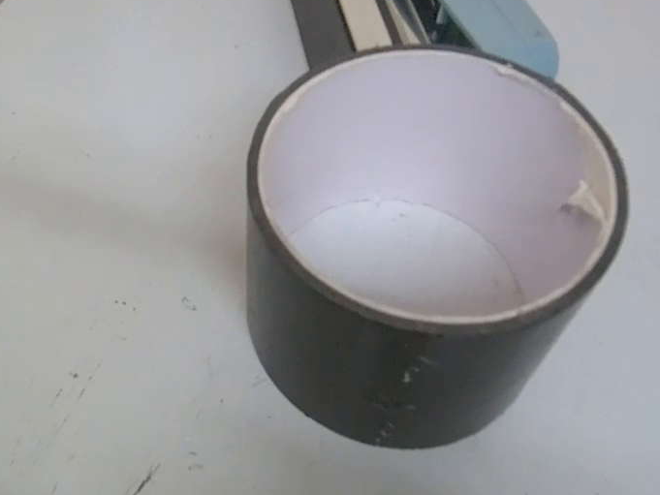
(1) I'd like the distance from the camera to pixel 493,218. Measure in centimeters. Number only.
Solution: 20.4
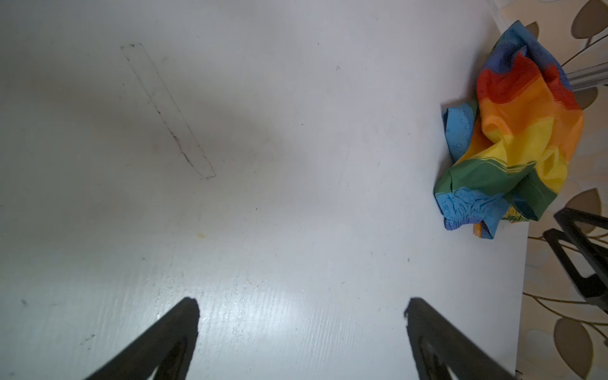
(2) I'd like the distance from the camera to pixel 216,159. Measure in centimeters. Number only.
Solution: 15.8
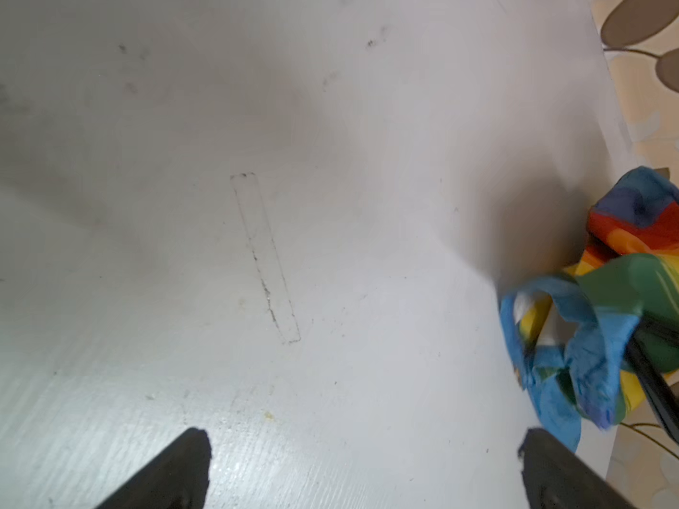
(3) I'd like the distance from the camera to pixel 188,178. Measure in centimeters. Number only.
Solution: 15.3
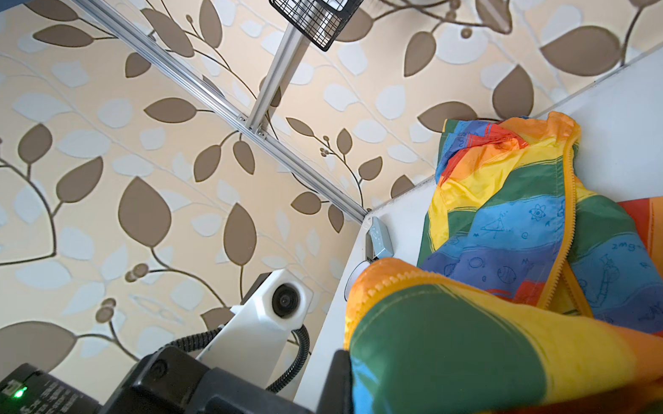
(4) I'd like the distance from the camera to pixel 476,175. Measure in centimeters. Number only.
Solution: 42.1
